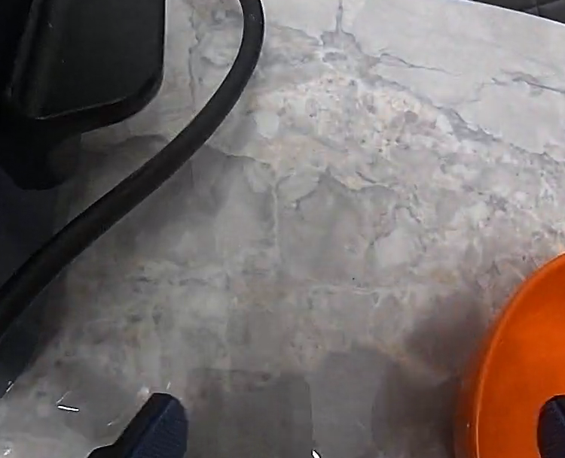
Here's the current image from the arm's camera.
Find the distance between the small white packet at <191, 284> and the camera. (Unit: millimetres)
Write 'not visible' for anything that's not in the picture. not visible
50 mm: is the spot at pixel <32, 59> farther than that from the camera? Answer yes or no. yes
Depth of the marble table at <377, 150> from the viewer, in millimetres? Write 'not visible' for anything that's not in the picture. 171 mm
